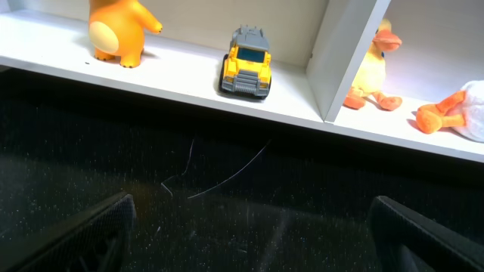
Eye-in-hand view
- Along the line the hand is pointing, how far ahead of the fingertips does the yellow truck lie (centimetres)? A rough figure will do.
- 22 cm
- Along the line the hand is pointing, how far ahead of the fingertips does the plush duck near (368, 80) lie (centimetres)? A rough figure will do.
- 29 cm
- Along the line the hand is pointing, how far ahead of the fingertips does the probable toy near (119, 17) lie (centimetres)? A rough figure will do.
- 24 cm
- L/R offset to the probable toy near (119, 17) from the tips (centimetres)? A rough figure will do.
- left by 15 cm
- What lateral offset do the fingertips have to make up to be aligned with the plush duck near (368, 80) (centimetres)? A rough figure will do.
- right by 17 cm
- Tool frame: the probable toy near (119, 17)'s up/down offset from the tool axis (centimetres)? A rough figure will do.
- up by 7 cm
